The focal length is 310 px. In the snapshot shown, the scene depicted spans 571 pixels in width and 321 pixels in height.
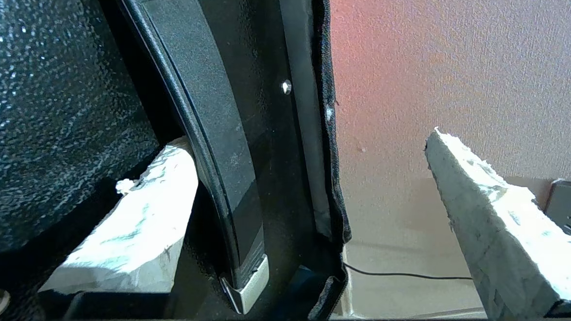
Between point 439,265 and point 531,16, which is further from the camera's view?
point 439,265

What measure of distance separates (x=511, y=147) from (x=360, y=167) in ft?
0.63

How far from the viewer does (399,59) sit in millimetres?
348

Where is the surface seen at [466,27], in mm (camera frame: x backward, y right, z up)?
(-295, 173, 127)

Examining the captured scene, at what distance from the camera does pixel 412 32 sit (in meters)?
0.33

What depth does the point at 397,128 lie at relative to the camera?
0.40 m

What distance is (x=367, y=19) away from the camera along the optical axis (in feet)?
1.12

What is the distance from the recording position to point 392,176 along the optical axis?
0.45 meters

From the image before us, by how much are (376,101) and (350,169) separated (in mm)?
128

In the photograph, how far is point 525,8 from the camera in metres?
0.27

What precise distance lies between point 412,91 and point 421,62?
3.5cm

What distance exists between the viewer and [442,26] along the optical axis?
0.31m

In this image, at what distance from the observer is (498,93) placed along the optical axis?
311 mm

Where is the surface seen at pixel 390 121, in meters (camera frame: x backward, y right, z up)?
(-0.399, 0.134, 0.049)

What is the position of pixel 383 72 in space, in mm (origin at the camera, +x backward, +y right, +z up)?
(-367, 115, 103)

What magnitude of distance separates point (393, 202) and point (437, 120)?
0.16 meters

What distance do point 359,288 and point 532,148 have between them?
0.42m

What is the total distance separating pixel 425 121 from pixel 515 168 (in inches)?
4.30

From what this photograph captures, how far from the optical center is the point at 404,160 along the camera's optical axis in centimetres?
41.9

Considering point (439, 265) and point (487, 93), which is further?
point (439, 265)

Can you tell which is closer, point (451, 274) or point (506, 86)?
point (506, 86)
